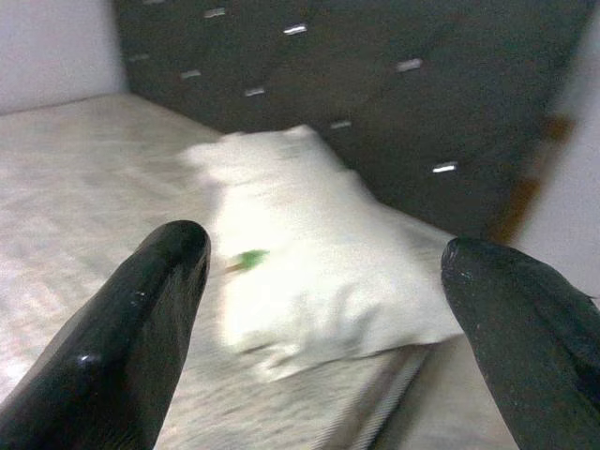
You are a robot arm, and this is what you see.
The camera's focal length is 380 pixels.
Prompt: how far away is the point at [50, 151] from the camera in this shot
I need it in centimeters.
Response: 102.3 centimeters.

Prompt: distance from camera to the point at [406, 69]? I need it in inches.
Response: 31.5 inches.

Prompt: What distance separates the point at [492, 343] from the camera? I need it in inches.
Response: 3.2 inches.

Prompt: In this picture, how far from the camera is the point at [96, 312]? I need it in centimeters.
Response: 6.4 centimeters.

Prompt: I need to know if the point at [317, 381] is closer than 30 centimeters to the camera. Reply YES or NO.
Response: NO.

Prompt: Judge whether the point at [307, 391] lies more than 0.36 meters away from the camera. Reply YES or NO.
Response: YES.

